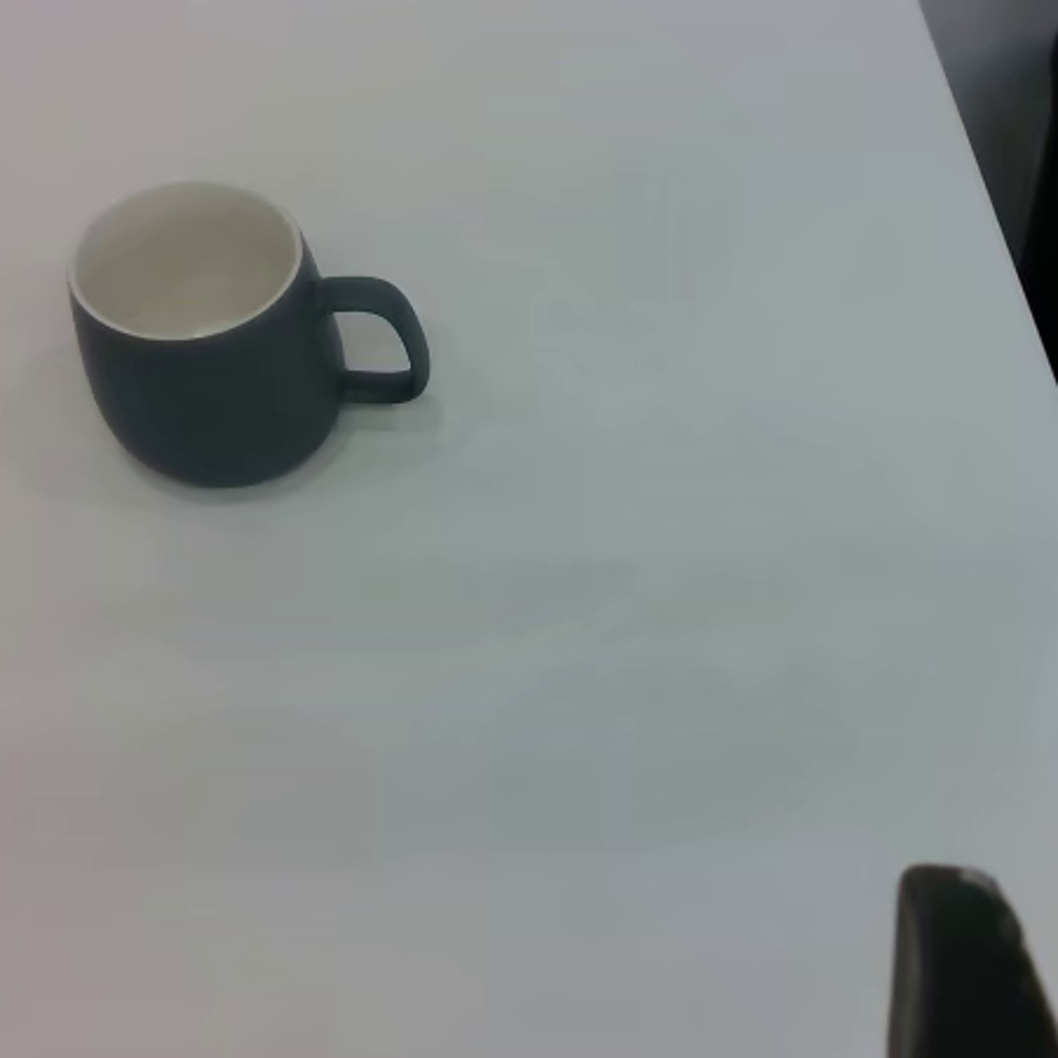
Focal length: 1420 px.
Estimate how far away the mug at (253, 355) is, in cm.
53.2
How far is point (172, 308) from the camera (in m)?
0.55
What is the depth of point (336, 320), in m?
0.62
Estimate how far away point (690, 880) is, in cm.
49.3
